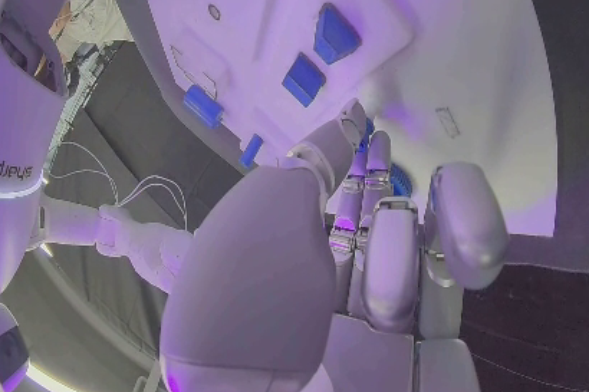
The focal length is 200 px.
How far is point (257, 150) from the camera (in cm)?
26.1
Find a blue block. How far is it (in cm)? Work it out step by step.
Position in the image: (335, 39)
Edges: (318, 21), (347, 53)
Span in pixels = sqrt((347 - 318)^2 + (53 - 21)^2) = 43 px
True span ≈ 1.9 cm
Depth = focal length * true span / span in pixels = 200 * 1.9 / 43 = 8.8 cm
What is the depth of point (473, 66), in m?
0.07
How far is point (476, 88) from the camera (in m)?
0.07
